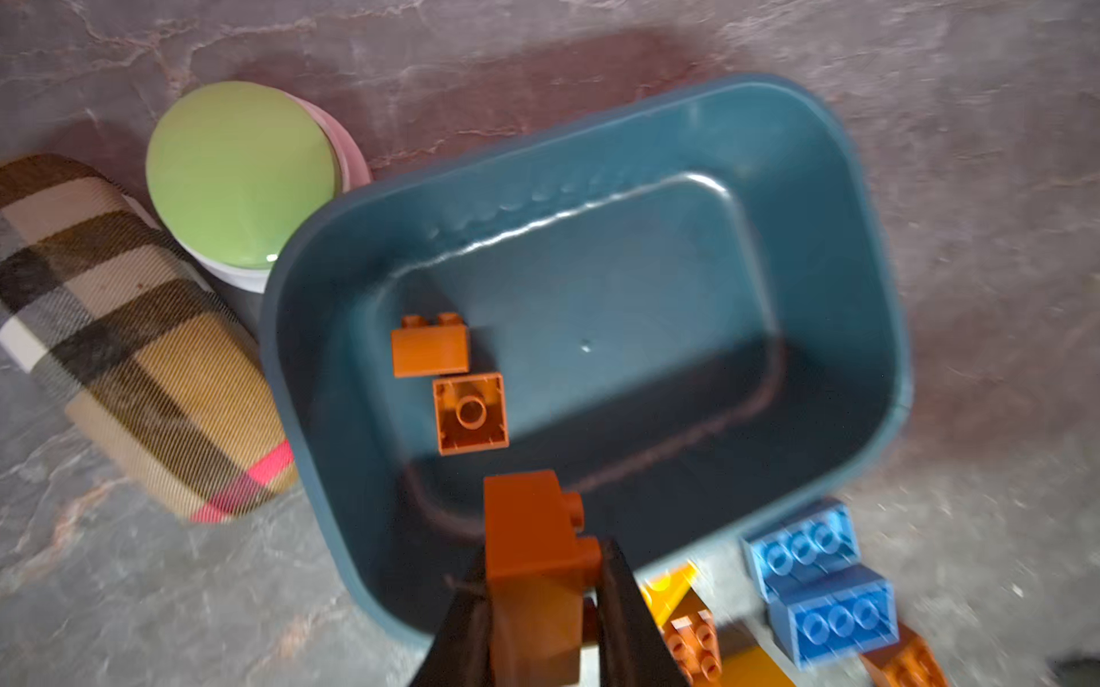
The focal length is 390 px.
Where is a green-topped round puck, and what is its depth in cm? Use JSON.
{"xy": [241, 172], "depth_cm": 15.5}
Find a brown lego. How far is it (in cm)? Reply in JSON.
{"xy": [533, 536], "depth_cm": 8.2}
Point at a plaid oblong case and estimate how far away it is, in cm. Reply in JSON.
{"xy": [136, 339], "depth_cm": 15.0}
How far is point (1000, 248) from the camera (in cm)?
25.5
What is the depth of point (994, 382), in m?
0.26
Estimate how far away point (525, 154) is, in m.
0.14
